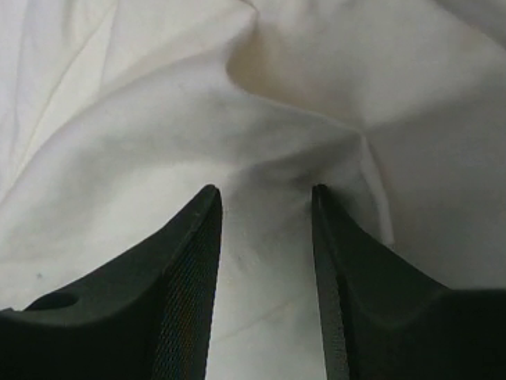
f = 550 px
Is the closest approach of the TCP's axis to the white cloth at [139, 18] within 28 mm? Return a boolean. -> False
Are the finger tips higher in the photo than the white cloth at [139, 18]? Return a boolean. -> False
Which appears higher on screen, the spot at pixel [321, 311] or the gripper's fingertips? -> The gripper's fingertips
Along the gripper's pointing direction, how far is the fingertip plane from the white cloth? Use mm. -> 54
